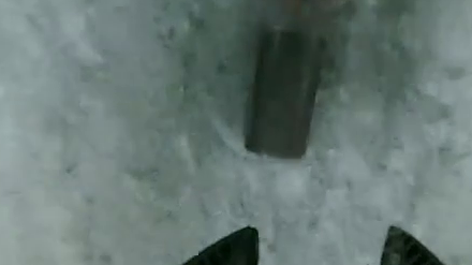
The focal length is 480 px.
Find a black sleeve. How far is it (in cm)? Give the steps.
Location: (284, 91)
Edge pixels: (273, 155), (294, 29)
Size in pixels = sqrt((294 - 273)^2 + (155 - 29)^2) = 128 px
Physical size: about 3.5 cm
Depth = focal length * physical size / size in pixels = 480 * 3.5 / 128 = 13.1 cm
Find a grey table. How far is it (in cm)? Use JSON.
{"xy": [70, 108], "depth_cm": 14.1}
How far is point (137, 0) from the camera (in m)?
0.136
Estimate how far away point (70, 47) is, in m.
0.137
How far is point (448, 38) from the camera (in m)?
0.142
